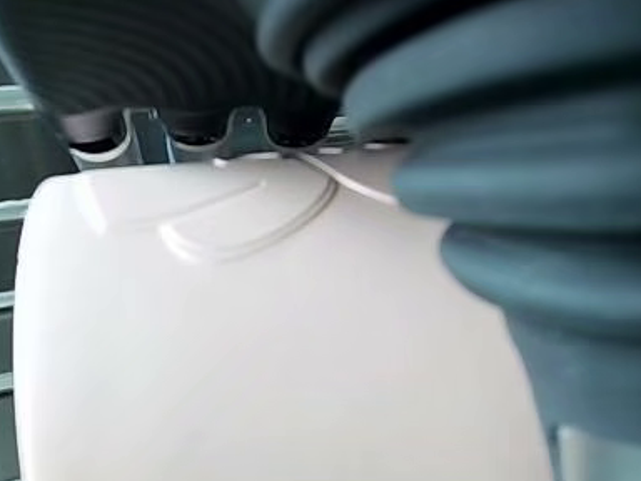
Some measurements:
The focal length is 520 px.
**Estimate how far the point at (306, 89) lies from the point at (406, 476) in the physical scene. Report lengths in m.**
My estimate is 0.065 m.

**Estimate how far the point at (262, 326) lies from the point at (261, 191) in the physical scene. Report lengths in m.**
My estimate is 0.025 m.

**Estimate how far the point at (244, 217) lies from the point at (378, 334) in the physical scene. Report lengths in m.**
My estimate is 0.029 m.

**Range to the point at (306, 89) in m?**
The depth is 0.091 m.

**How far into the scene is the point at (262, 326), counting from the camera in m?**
Around 0.081 m.

